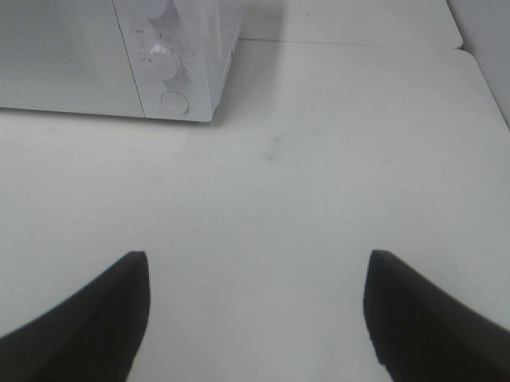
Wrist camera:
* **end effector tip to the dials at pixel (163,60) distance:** 38.3 cm
